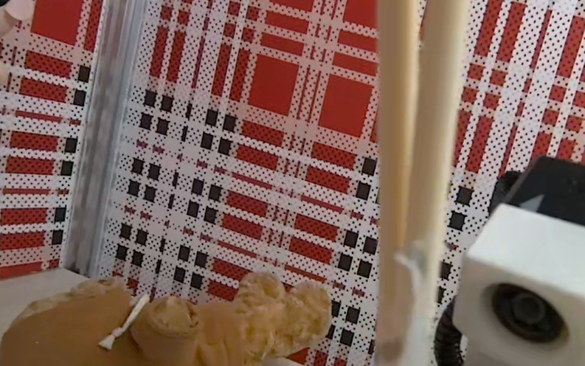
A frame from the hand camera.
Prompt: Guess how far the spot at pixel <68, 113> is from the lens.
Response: ~32.3in

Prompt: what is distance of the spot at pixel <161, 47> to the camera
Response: ~33.0in

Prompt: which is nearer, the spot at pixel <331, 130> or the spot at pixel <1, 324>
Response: the spot at pixel <1, 324>

